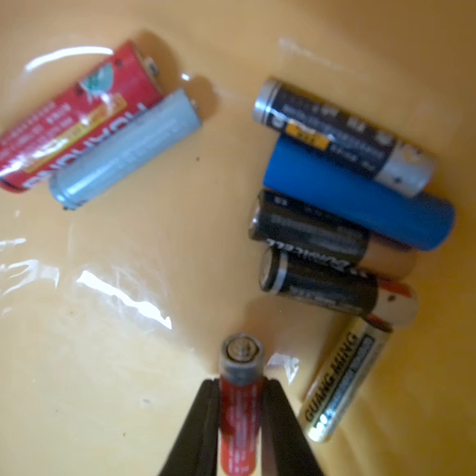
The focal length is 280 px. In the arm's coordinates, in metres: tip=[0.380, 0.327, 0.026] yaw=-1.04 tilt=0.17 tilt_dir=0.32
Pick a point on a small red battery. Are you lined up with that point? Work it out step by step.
Small red battery: at (239, 422)
Where the gripper would land: (237, 394)
Error right in the picture ≈ 0.001 m
Error up in the picture ≈ -0.003 m
Picture right, in the arm's axes = (cos(yaw), sin(yaw)) = (cos(-1.04), sin(-1.04)) = (0.506, -0.862)
Picture up, in the arm's axes = (-sin(yaw), cos(yaw)) = (0.862, 0.506)
Move = error right × picture right + error up × picture up = 0.001 × (0.506, -0.862) + (-0.003) × (0.862, 0.506) = (-0.002, -0.002) m
Goal = tip + move = (0.380, 0.327) + (-0.002, -0.002) = (0.378, 0.325) m
Distance to move = √((-0.002)² + (-0.002)²) = 0.003 m
Lined up (within 0.02 m)? 0.003 < 0.02, so yes
